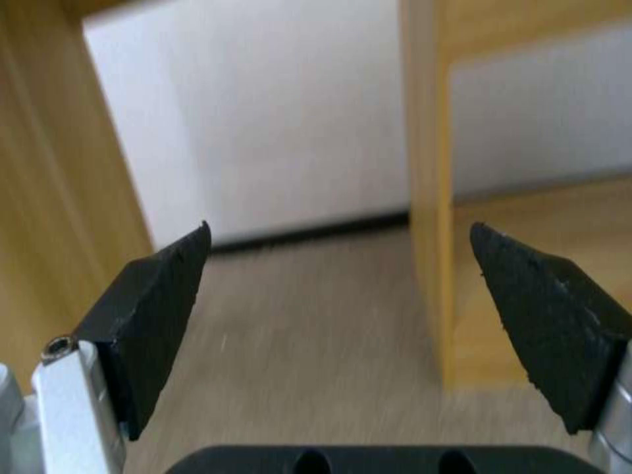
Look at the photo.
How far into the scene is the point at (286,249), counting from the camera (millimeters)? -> 1092
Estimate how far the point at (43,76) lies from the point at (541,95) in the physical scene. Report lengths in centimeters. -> 114.1
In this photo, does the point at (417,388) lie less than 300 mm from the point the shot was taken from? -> No.
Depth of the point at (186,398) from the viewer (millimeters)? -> 695
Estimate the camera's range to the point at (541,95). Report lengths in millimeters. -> 862
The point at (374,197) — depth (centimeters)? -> 101.1
